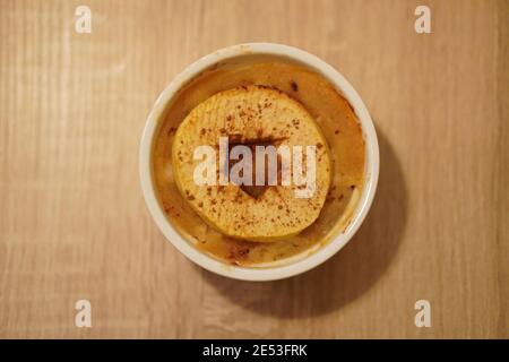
Please tell me the depth of point 164,270 as seen from the camera. Use inches. Roughly is fine.
13 inches
how far away is point 290,310 from point 5,11
Use inches. Roughly is fine.
7 inches
What depth does the camera see the white ramekin located at 322,249 at, in inches? Roughly is fine.
11 inches
From the camera, how far is point 5,11, in inches? Roughly is fine.
13 inches
Could you estimate how far point 290,310 is from the camera, in inches? Roughly is fine.
13 inches
the depth at point 386,260, in inches? Roughly is fine.
13 inches
What's the straight distance from point 164,270 over to the white ramekin located at 322,249, in inches? Roughly is fine.
3 inches
